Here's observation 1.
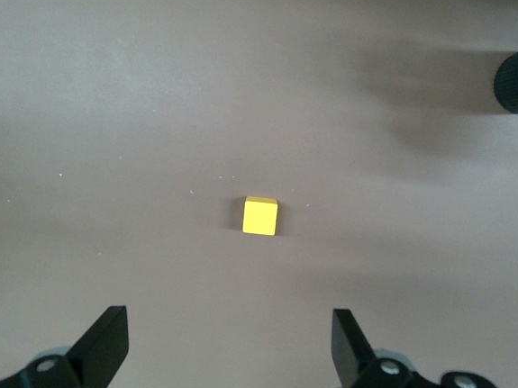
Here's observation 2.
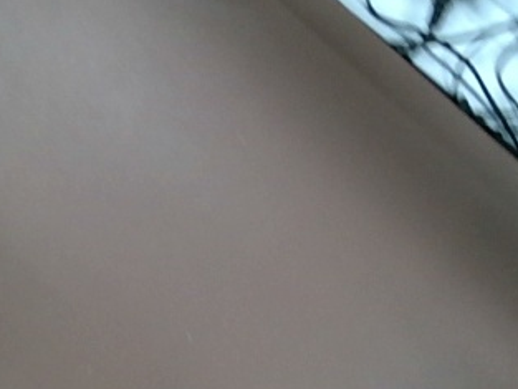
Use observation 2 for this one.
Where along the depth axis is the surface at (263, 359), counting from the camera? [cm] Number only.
58.3
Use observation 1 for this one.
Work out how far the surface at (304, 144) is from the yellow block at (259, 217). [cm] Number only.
13.8
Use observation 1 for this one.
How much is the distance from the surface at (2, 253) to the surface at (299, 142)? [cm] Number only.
54.4
